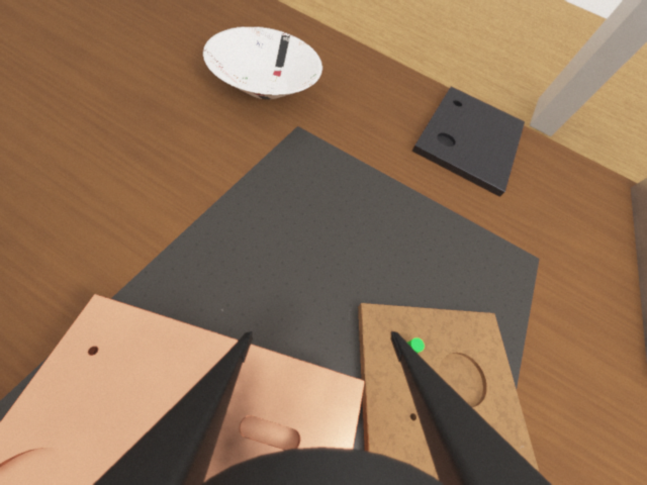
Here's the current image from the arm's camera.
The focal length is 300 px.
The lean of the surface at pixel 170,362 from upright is 90 degrees.
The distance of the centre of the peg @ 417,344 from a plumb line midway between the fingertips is 85 millimeters.
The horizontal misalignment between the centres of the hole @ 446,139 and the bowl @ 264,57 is 241 millimeters.
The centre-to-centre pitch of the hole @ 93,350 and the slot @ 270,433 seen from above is 106 millimeters.
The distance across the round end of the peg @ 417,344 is 10 millimeters.
